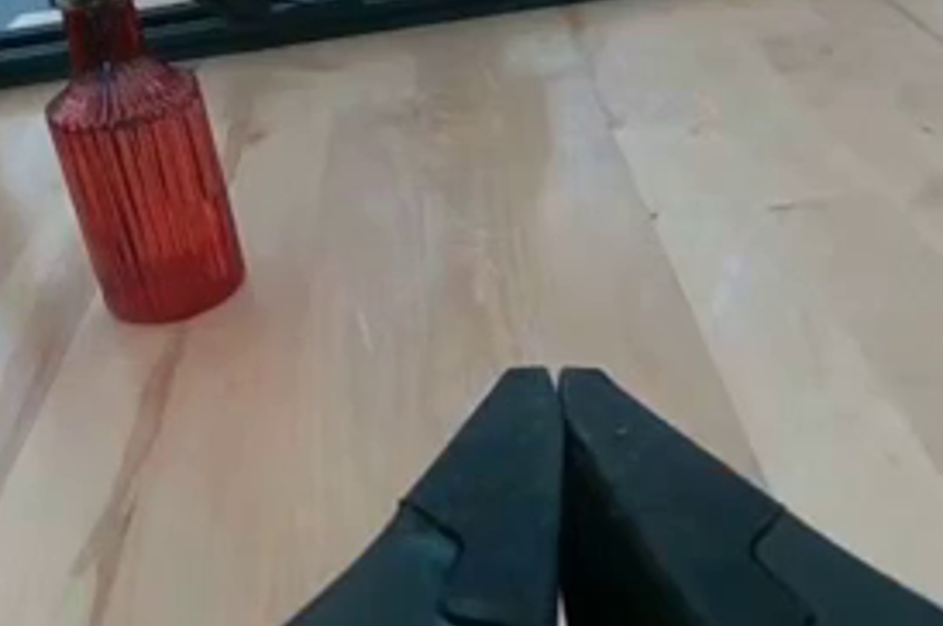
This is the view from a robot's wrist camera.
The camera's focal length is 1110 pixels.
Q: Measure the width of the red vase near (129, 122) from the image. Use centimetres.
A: 5.6 centimetres
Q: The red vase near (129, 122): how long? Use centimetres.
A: 12.6 centimetres
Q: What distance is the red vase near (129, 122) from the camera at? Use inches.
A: 15.9 inches
